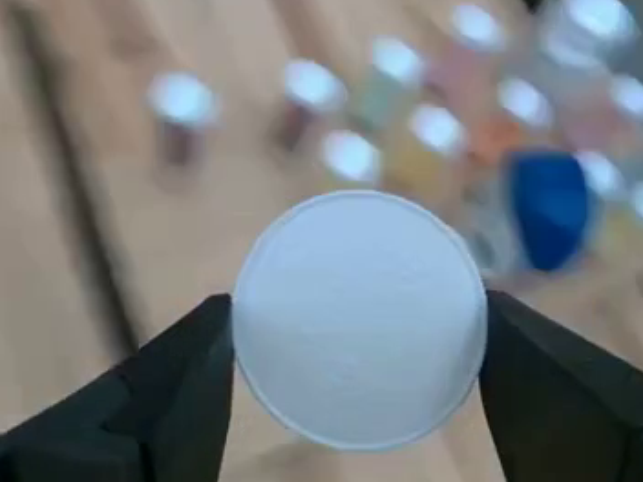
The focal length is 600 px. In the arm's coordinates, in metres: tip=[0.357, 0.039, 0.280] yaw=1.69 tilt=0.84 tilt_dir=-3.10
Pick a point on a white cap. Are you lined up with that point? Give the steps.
White cap: at (360, 318)
Spot straight below the gripper: (349, 320)
Offset right in the image ≈ 0.001 m
Offset up in the image ≈ -0.003 m
Image right, in the arm's axes = (cos(yaw), sin(yaw)) = (cos(1.69), sin(1.69)) = (-0.119, 0.993)
Image up, in the arm's axes = (-sin(yaw), cos(yaw)) = (-0.993, -0.119)
Move = offset right × image right + offset up × image up = 0.001 × (-0.119, 0.993) + (-0.003) × (-0.993, -0.119) = (0.003, 0.001) m
Goal = tip + move = (0.357, 0.039) + (0.003, 0.001) = (0.360, 0.040) m
Length of the move = √(0.003² + 0.001²) = 0.003 m
Lined up (within 0.02 m)? 0.003 < 0.02, so yes
